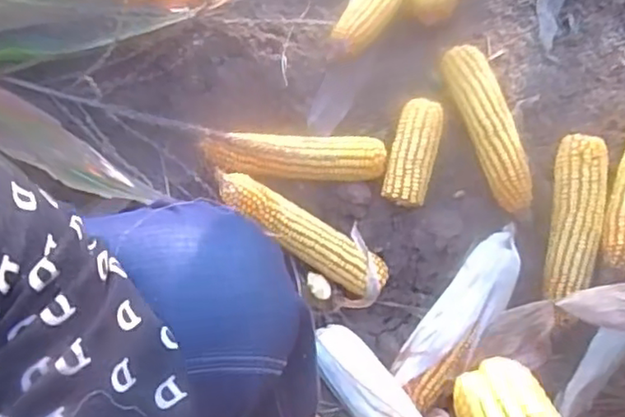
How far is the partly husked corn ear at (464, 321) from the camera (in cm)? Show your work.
Edges: (515, 241), (406, 393)
Physical span ≈ 22.1 cm
Apparent span = √((515 − 406)² + (393 − 241)²) = 187 px
Focal length ≈ 640 px
Depth = focal length × physical span / apparent span = 640 × 22.1 / 187 = 75.6 cm
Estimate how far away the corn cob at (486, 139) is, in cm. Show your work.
Edges: (454, 45), (528, 213)
Physical span ≈ 22.5 cm
Apparent span = √((528 − 454)² + (213 − 45)²) = 184 px
Depth = focal length × physical span / apparent span = 640 × 22.5 / 184 = 78.3 cm
